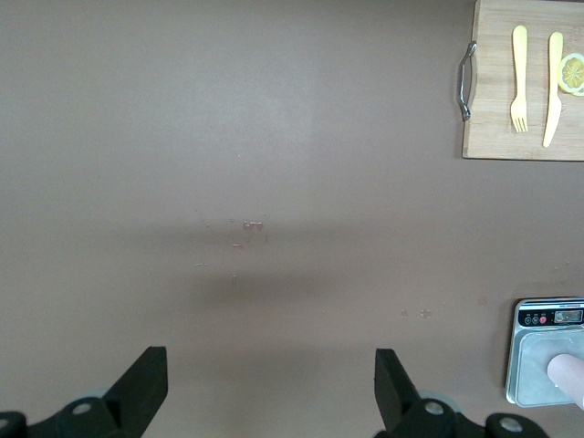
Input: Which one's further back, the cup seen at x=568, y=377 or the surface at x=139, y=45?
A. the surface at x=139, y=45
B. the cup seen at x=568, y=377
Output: B. the cup seen at x=568, y=377
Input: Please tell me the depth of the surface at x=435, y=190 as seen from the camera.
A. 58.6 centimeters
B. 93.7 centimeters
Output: A. 58.6 centimeters
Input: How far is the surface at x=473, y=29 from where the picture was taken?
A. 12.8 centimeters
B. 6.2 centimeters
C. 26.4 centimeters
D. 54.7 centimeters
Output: D. 54.7 centimeters
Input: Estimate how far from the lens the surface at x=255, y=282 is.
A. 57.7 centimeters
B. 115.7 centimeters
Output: A. 57.7 centimeters
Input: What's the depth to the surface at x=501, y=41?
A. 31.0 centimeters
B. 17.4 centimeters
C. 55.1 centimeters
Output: C. 55.1 centimeters
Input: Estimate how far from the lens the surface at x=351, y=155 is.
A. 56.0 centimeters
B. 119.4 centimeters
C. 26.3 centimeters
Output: A. 56.0 centimeters
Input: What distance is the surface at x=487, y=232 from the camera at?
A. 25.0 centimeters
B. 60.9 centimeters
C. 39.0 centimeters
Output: B. 60.9 centimeters
